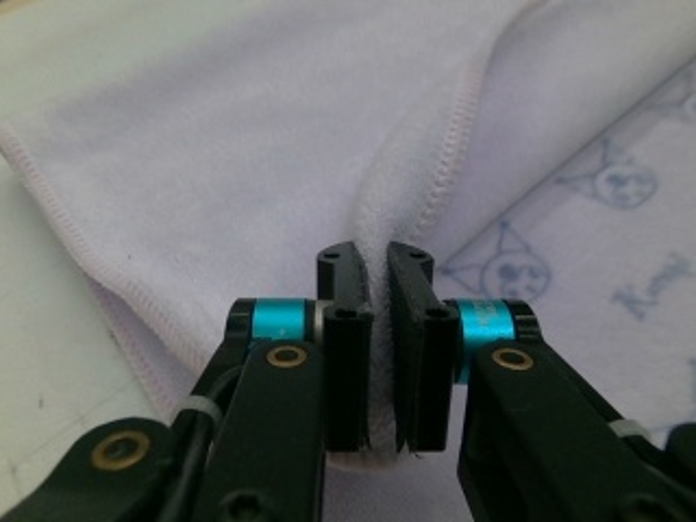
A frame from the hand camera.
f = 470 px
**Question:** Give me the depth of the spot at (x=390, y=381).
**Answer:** Roughly 3.8 in from the viewpoint.

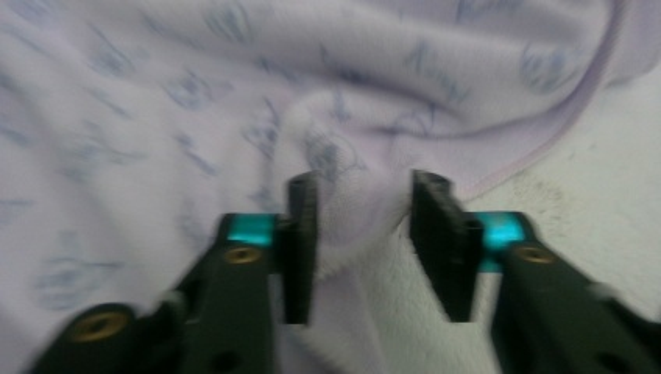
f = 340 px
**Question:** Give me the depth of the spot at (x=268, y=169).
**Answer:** Roughly 5.0 in from the viewpoint.

